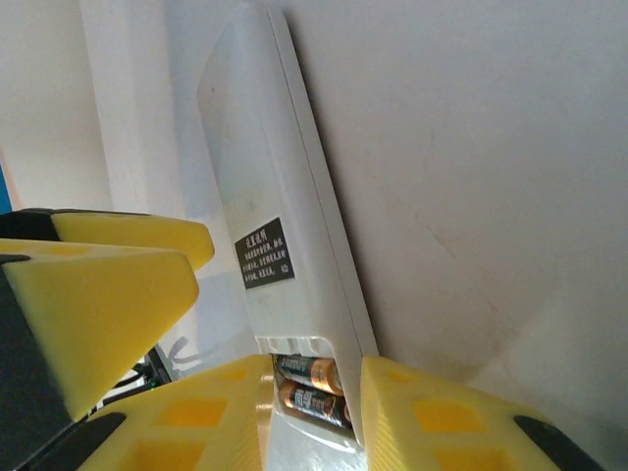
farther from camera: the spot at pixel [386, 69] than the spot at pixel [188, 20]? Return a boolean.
False
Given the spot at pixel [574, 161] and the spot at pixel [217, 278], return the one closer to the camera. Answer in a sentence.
Between the spot at pixel [574, 161] and the spot at pixel [217, 278], the one more in the foreground is the spot at pixel [574, 161].
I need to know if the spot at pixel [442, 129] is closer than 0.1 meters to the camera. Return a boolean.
True
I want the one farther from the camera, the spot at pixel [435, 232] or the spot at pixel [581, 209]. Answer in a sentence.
Depth comparison of the spot at pixel [435, 232] and the spot at pixel [581, 209]: the farther is the spot at pixel [435, 232].
